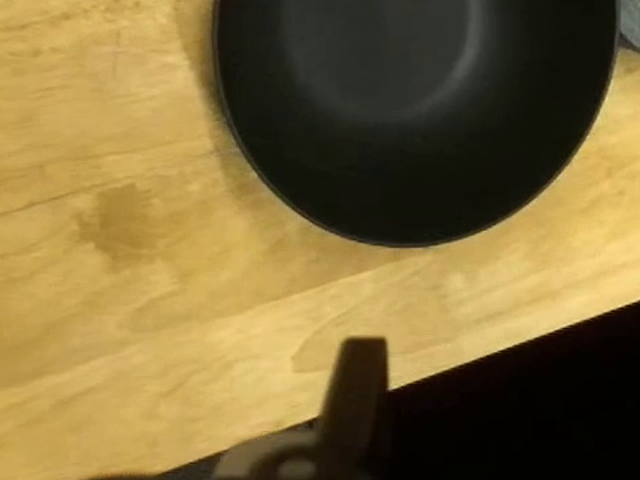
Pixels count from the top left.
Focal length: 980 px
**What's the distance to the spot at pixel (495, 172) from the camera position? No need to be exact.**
Around 43 centimetres.

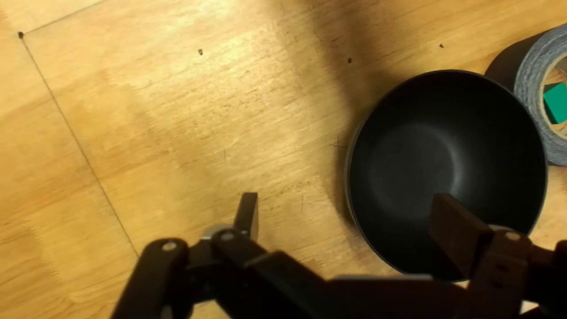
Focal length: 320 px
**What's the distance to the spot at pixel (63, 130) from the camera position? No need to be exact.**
Around 31 centimetres.

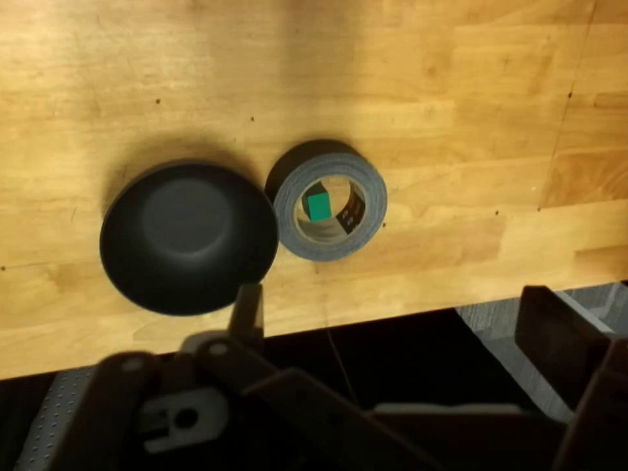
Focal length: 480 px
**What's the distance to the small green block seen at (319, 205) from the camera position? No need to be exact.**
Around 52 centimetres.

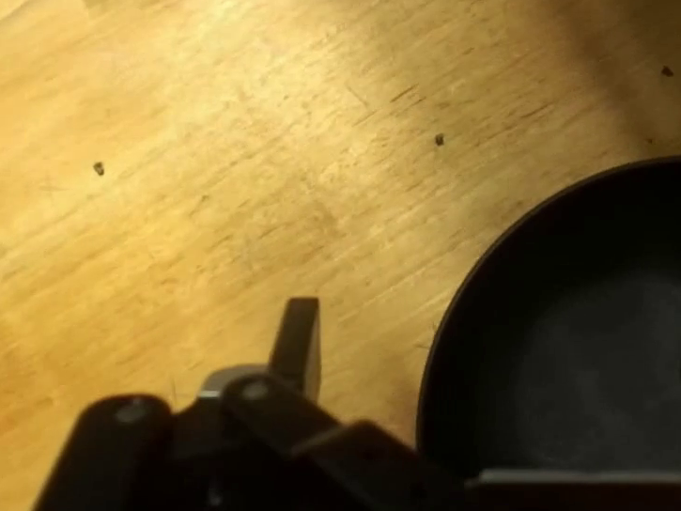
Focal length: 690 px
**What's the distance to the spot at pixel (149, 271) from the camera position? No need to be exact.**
Around 29 centimetres.

